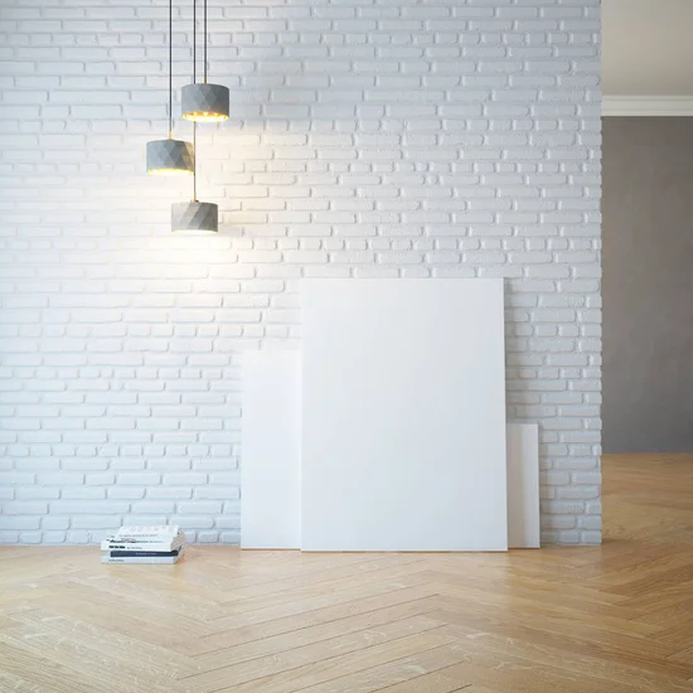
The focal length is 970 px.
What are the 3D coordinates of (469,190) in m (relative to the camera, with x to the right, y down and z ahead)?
(0.57, -0.72, 4.51)

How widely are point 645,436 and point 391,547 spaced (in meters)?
4.54

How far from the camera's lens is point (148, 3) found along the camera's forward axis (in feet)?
14.8

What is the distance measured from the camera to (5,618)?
3.30 meters

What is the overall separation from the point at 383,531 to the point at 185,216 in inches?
64.8

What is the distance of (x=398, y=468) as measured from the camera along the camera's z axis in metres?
4.34

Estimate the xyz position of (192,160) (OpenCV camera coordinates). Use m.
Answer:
(-0.68, -0.81, 4.25)

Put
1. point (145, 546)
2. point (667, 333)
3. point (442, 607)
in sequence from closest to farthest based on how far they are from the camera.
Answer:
point (442, 607)
point (145, 546)
point (667, 333)

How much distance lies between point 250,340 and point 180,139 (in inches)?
39.6

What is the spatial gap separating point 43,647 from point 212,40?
9.25 feet

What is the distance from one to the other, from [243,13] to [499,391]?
83.0 inches

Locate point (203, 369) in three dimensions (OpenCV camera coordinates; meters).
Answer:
(-0.66, 0.11, 4.51)

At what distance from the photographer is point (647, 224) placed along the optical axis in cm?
829

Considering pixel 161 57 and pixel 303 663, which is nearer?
pixel 303 663

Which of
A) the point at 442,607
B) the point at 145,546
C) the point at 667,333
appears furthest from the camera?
the point at 667,333

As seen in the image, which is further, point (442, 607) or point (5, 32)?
point (5, 32)

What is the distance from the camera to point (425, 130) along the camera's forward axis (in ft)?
14.8

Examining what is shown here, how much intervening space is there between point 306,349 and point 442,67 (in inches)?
57.5

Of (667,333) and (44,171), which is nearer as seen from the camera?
(44,171)

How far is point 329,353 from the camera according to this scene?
437 centimetres

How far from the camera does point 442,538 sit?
14.2 ft

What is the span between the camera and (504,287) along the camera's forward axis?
4.47m

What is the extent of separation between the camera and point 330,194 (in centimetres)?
451
